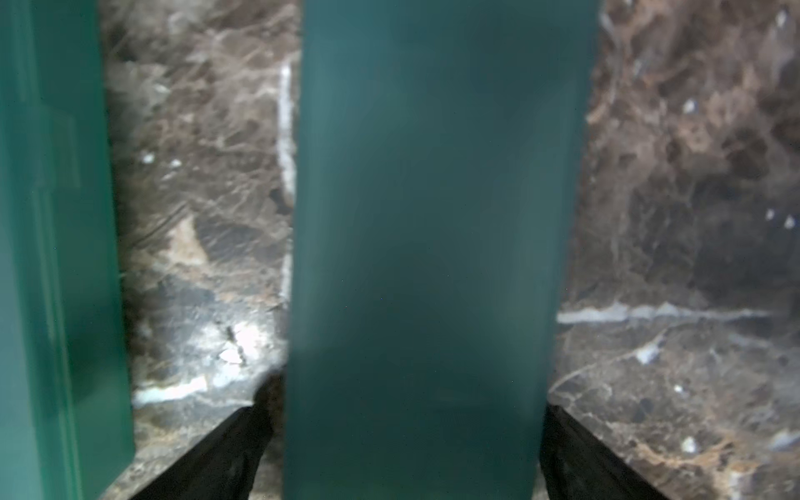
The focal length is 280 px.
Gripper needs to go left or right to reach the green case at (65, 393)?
Left.

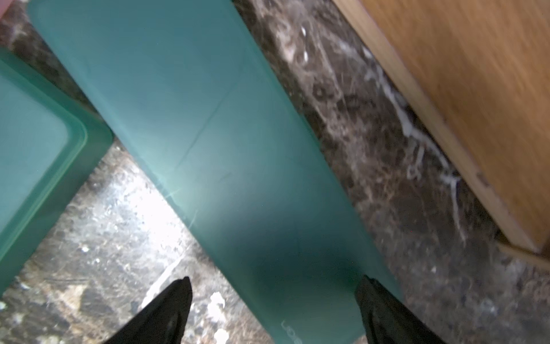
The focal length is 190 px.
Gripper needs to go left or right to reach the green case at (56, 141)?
Left.

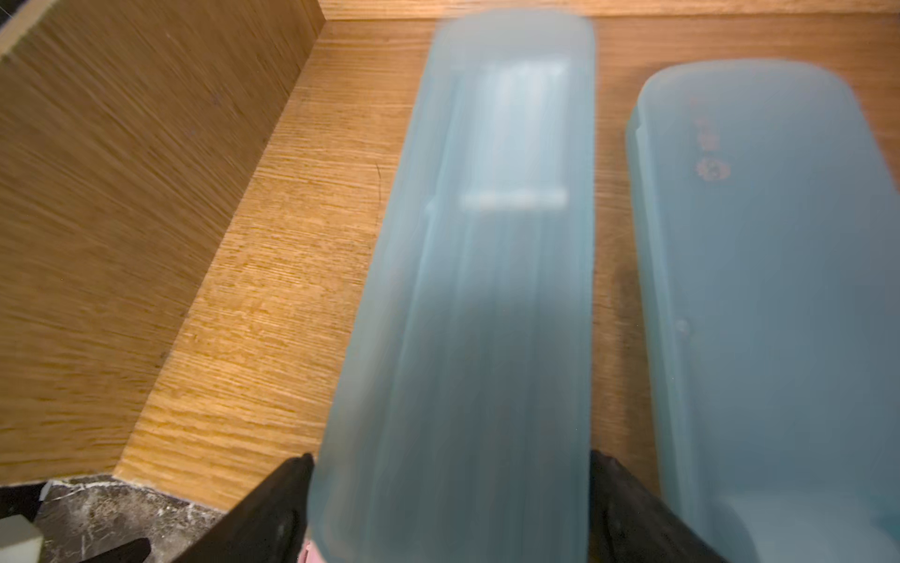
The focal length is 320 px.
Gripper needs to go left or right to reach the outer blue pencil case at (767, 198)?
Right.

